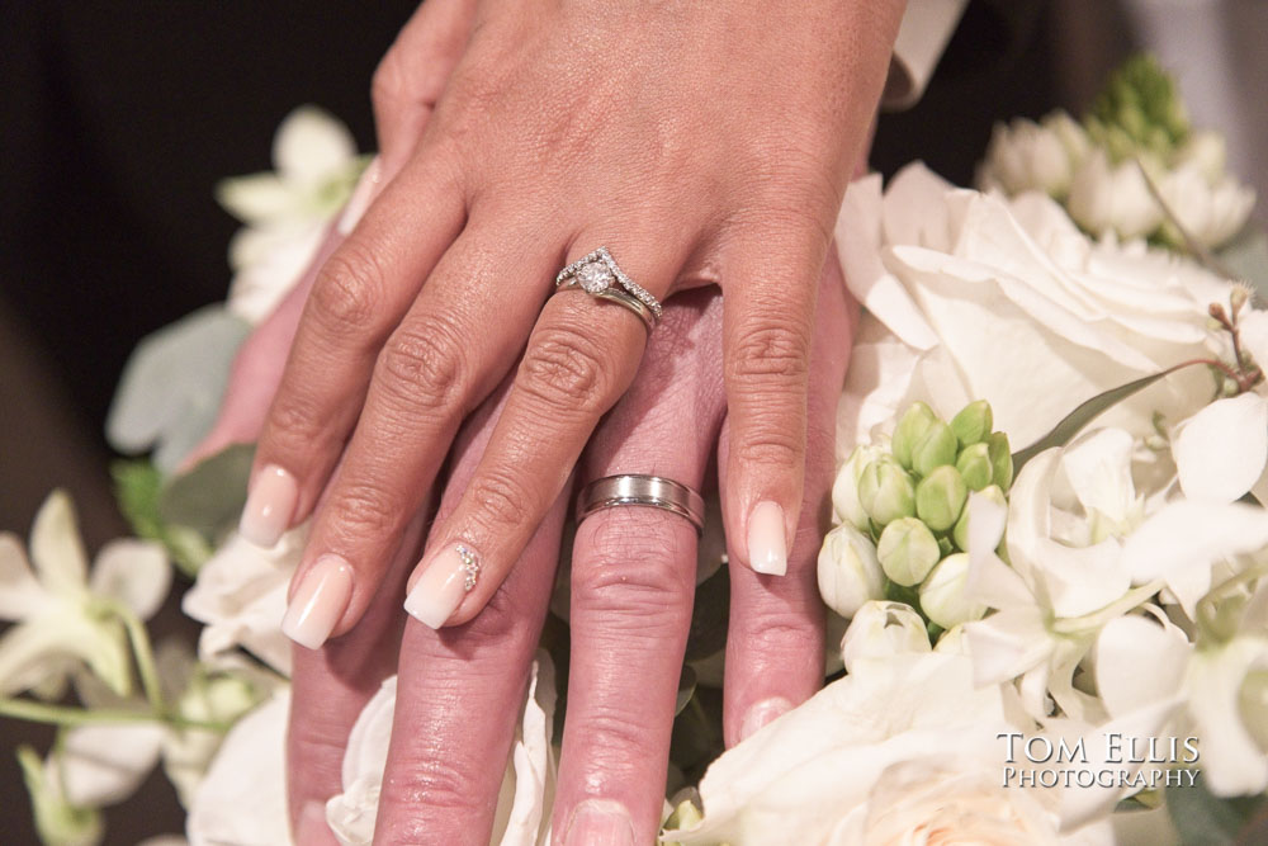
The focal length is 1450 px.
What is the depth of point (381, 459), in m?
0.276
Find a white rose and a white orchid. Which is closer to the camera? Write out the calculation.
White rose: at (1012, 310), depth ~ 25.3 cm
White orchid: at (1050, 575), depth ~ 21.7 cm
Comparison: 21.7 < 25.3
Answer: white orchid
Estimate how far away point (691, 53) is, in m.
0.286
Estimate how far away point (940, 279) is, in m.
0.259
